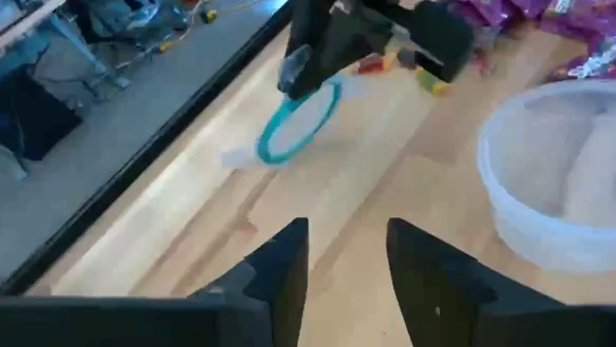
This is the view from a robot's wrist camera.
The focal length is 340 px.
viewer distance to the spot at pixel column 386, row 81 = 0.386 m.
viewer distance to the spot at pixel column 450, row 220 = 0.264 m.
viewer distance to the spot at pixel column 50, row 195 = 1.848 m.
